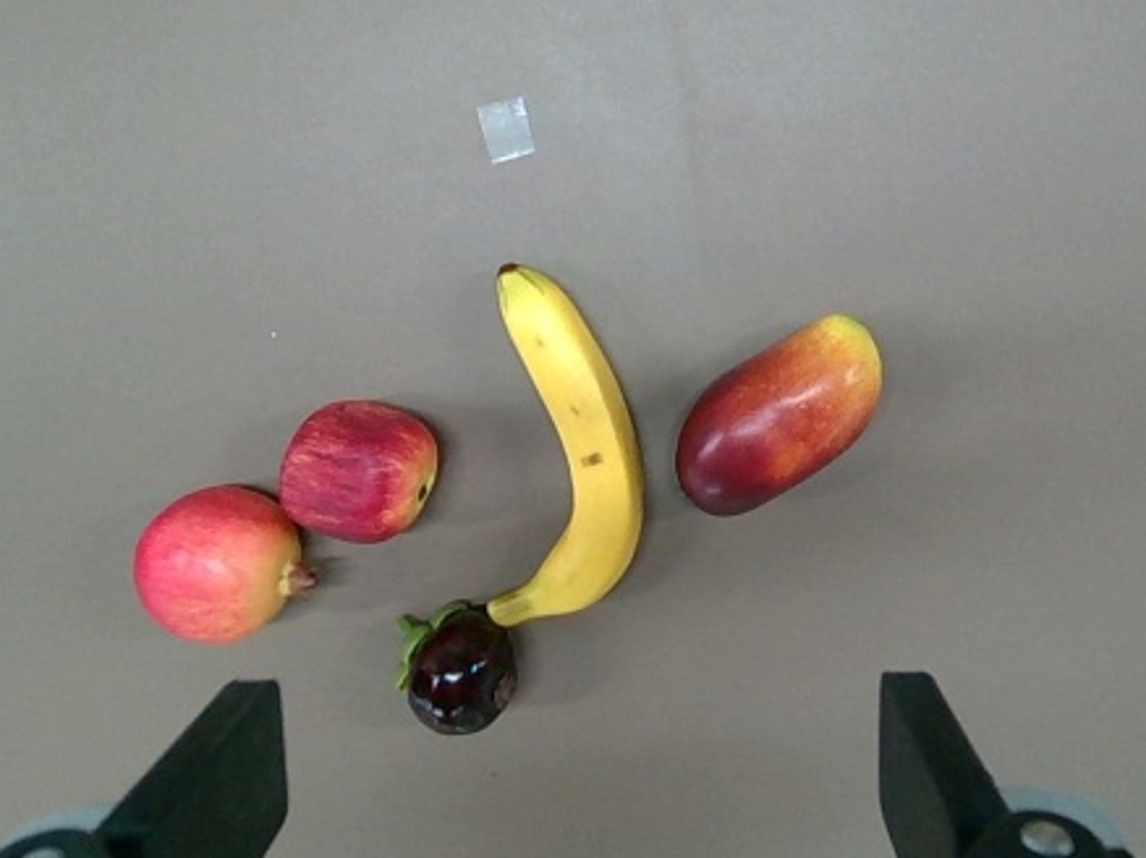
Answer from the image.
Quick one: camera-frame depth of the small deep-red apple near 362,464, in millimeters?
490 mm
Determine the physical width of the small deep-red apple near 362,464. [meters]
0.071 m
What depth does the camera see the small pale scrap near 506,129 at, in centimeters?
53.0 cm
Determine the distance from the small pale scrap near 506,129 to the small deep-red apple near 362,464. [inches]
7.3 in
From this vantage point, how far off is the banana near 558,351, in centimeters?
50.5 cm
